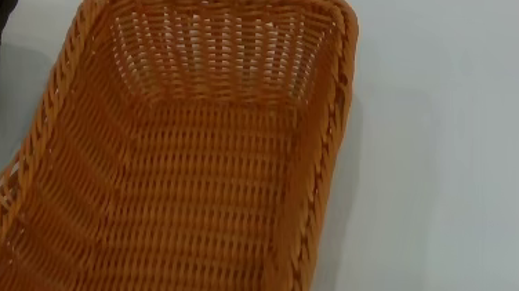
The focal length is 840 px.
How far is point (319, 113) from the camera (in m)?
0.533
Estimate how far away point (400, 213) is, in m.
0.564
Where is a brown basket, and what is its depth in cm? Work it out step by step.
Position in the image: (148, 240)
Edge pixels: (25, 139), (325, 204)
Apparent span = sqrt((325 - 25)^2 + (204 - 139)^2) = 307 px
Real span ≈ 19.0 cm
Depth = focal length * real span / apparent span = 840 * 19.0 / 307 = 52.0 cm
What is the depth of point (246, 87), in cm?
61.0
